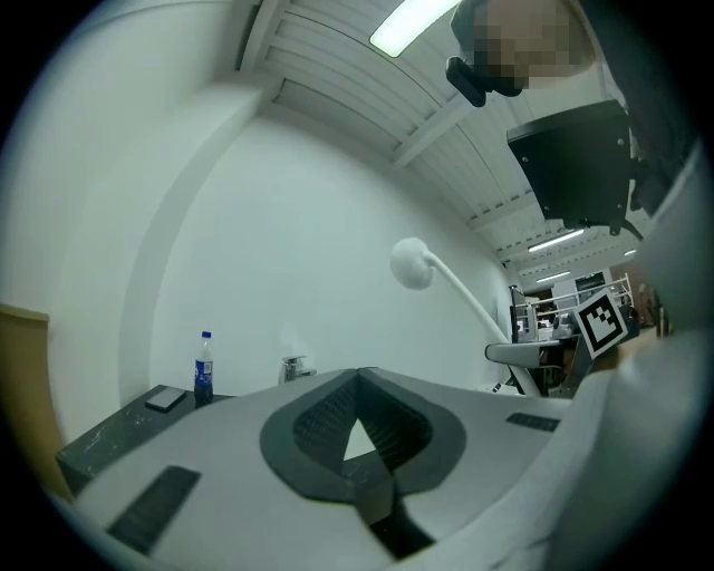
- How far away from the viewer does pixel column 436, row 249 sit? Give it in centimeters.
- Close to 176.7 cm.
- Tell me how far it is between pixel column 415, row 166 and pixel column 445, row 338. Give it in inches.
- Just about 83.8 in.
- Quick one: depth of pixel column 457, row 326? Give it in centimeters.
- 168.6 cm or so.
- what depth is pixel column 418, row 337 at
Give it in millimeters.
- 1282 mm or so.
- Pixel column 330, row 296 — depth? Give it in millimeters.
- Looks like 944 mm.
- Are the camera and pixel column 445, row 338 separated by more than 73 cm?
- yes
